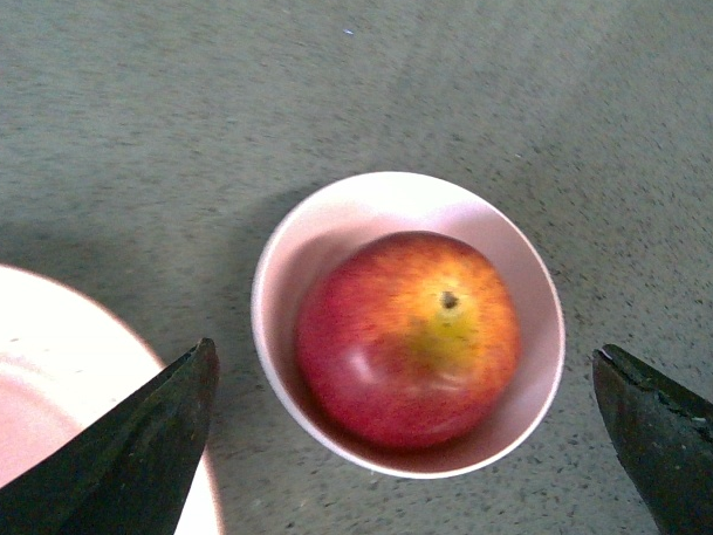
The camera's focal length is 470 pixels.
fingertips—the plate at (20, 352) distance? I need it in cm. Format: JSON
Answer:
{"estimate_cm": 15.3}
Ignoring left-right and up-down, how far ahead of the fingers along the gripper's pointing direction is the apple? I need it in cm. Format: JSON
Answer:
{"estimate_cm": 3.1}
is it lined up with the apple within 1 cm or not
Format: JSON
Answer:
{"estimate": false}
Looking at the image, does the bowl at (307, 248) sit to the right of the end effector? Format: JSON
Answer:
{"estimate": false}
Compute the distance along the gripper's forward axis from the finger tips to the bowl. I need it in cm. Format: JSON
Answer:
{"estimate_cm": 8.7}
